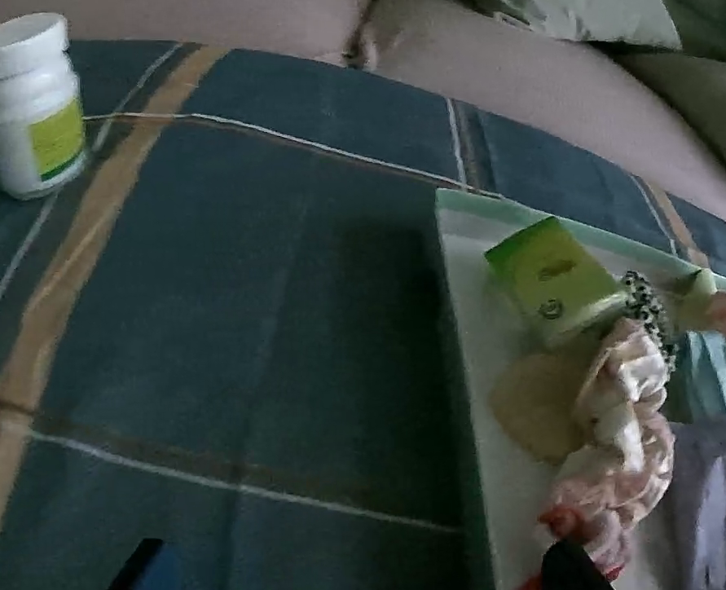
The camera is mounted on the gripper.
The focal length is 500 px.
1. What distance separates the white pill bottle located at x=32, y=103 from the camera (centimeters)?
20
2. Tell me which of the green tissue box located at x=554, y=279 and the tray located at x=459, y=338 is more distant from the lens.
green tissue box
3. What's the camera's distance to the spot at pixel x=125, y=86 (centimeters)?
33
4. Figure out the depth difference between the spot at pixel x=671, y=362 and the closer spot at pixel x=416, y=563
[centimeters]
6
